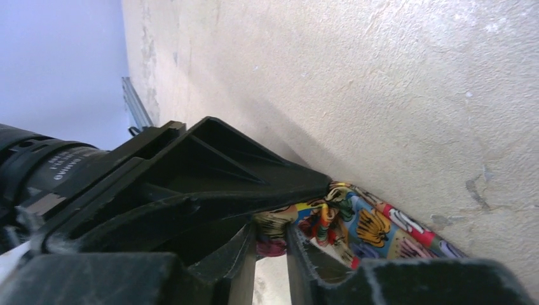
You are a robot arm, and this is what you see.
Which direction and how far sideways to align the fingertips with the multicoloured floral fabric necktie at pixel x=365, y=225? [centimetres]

right: 4.7

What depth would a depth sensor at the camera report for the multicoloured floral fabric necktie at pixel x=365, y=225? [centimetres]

13.5

